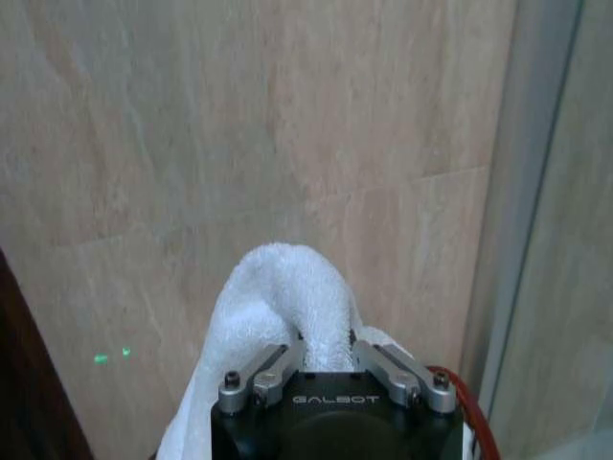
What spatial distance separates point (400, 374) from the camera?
0.137 metres

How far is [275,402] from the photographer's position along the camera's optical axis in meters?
0.127

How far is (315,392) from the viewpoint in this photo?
135 millimetres

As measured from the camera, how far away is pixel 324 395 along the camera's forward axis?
133 millimetres

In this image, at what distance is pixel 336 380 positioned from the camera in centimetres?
14.3

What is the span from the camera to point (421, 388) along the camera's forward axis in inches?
5.19

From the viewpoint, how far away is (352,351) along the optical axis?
17.0 centimetres

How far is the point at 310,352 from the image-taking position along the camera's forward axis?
16.9cm

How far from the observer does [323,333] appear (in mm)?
173

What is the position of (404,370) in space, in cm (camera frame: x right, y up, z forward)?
(4.2, -4.7, 13.9)
